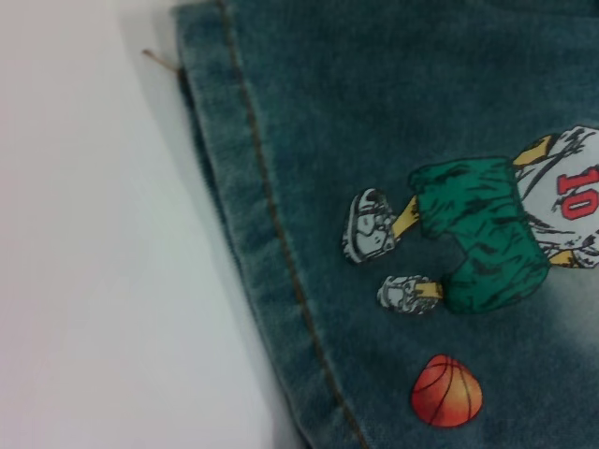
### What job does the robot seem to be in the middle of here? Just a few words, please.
Possibly handling or folding clothing

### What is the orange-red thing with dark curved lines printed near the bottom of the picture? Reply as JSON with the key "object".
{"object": "basketball"}

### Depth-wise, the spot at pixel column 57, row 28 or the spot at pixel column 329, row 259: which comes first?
The closer one is the spot at pixel column 57, row 28.

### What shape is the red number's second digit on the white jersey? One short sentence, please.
It is a blocky, upright oval ring with an open centre.

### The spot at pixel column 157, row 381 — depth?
The spot at pixel column 157, row 381 sits about 179 mm away.

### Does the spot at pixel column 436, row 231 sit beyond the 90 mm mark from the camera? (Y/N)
Y

